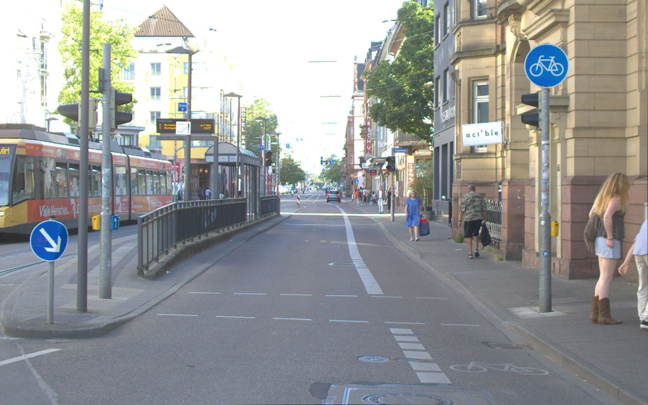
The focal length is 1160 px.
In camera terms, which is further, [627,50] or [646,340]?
[627,50]

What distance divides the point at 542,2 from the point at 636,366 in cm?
1244

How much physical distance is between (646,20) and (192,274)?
921cm

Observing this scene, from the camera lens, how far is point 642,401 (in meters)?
8.59

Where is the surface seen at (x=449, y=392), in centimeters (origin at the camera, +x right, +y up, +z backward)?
(98, -149, -890)

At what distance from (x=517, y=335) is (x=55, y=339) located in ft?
18.3

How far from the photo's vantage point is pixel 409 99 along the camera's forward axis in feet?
203

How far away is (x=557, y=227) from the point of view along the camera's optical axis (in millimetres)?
22348

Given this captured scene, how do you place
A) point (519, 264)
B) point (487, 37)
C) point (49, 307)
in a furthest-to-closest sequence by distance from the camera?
point (487, 37) → point (519, 264) → point (49, 307)

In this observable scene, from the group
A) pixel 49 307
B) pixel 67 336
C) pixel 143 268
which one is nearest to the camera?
pixel 67 336

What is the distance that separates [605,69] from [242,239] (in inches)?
673

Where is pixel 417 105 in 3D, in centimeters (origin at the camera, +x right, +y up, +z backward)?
(513, 494, -6182)

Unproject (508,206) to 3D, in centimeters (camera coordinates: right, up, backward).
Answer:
(522, -22, -3243)

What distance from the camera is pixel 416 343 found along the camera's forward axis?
12071mm

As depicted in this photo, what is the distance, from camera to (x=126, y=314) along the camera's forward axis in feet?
41.8

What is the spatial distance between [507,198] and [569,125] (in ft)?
40.0

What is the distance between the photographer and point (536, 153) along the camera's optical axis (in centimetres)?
2632

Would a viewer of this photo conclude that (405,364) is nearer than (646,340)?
Yes

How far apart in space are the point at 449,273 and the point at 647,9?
807cm

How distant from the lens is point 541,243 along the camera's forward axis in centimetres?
2323

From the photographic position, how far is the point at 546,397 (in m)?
8.70

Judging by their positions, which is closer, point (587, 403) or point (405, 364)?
point (587, 403)

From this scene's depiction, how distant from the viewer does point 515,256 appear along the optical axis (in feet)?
86.1
